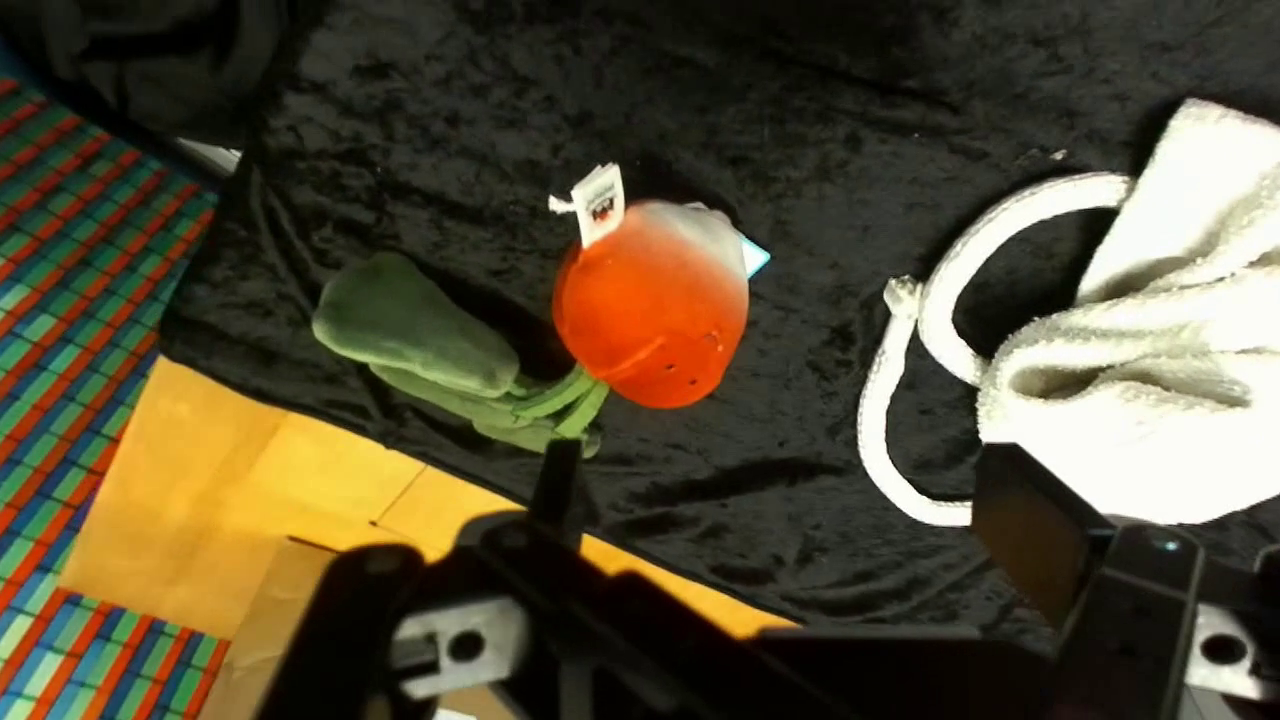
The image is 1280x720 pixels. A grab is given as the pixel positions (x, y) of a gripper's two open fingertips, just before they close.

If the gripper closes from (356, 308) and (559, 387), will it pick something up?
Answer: No

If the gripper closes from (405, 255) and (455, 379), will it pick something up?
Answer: Yes

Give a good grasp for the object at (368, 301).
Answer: [[315, 277], [527, 367]]

